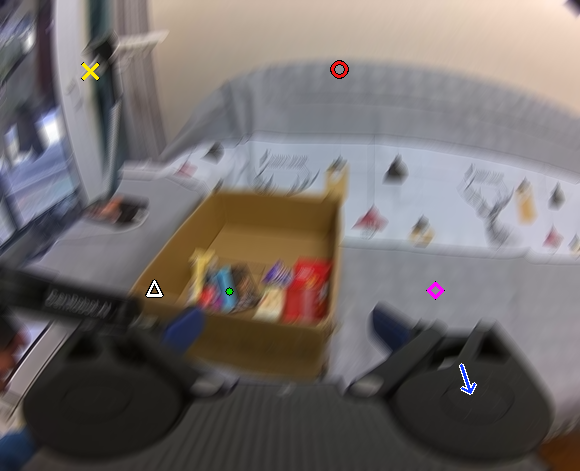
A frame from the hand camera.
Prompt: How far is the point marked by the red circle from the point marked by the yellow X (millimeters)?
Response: 882 mm

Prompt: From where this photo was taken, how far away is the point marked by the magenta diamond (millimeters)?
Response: 476 mm

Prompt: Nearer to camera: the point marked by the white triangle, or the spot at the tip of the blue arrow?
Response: the spot at the tip of the blue arrow

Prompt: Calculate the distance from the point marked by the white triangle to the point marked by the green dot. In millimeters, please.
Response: 126 mm

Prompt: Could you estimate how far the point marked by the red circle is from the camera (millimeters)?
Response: 682 mm

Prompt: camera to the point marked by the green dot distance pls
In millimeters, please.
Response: 440 mm

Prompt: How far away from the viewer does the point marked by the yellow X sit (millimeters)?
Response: 638 mm

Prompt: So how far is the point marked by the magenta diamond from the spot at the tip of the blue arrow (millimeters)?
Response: 500 mm

